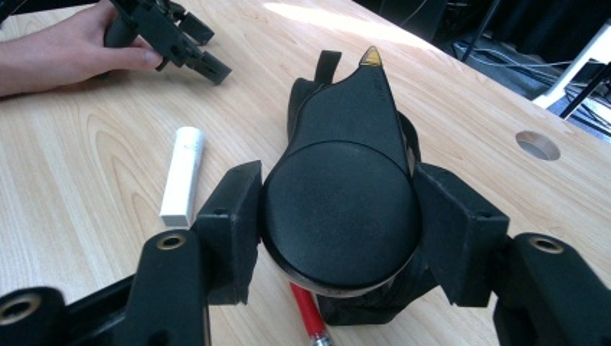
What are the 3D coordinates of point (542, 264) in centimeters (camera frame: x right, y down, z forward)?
(4.6, 1.8, 6.0)

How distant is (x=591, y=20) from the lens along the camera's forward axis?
5.120ft

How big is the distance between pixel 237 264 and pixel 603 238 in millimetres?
360

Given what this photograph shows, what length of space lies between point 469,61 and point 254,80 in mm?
1703

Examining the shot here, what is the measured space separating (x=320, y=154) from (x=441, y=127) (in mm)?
310

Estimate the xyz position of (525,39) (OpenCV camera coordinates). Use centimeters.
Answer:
(126.7, -76.5, 178.7)

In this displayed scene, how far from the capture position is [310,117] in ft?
0.418

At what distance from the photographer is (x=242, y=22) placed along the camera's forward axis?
0.476 m

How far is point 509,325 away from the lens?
0.214ft

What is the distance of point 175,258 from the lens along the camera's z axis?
0.202 feet

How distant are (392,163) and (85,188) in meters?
0.261

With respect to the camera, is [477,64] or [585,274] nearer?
[585,274]

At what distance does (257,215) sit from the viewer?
0.305ft

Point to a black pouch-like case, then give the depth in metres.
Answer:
(346,179), 0.095 metres

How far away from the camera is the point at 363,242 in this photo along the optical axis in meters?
0.088

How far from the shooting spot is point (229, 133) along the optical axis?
31.6cm

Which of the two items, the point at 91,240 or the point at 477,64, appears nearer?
the point at 91,240

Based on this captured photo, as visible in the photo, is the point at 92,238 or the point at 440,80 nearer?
the point at 92,238
